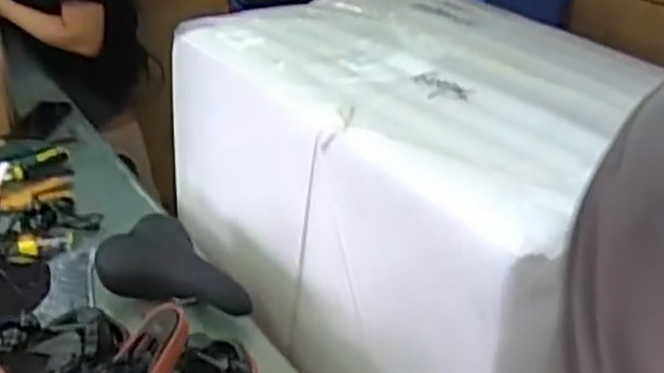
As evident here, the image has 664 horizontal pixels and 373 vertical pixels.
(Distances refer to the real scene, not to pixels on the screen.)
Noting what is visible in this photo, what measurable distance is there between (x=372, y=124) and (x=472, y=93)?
147 millimetres

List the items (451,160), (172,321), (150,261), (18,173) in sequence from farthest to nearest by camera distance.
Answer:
(18,173) > (150,261) > (451,160) > (172,321)

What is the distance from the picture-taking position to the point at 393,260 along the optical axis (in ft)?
3.806

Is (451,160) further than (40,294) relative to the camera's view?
No

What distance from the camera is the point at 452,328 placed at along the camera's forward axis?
1189mm

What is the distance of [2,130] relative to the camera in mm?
1776

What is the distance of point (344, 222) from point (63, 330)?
15.99 inches

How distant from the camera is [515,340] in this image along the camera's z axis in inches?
37.45

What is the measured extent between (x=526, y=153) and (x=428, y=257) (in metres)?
0.204

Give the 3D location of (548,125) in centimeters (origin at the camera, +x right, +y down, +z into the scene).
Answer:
(31.0, -8.7, 114.7)

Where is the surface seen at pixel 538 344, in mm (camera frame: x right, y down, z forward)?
(246, 189, 957)

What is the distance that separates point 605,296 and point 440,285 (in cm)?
85.5

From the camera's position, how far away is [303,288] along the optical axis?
1.152 m

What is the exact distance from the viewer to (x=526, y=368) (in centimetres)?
96.6

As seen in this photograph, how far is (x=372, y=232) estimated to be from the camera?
114.0 cm

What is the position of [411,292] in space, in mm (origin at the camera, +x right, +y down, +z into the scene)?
(117, 155, 1177)

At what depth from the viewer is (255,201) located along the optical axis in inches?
59.56

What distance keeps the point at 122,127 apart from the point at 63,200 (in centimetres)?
87.5

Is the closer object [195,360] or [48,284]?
[195,360]

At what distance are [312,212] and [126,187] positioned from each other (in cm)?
66.9

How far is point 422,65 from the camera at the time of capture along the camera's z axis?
3.811ft

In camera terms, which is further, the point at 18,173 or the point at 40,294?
the point at 18,173

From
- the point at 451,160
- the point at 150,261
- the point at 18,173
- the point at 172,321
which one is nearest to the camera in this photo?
the point at 172,321
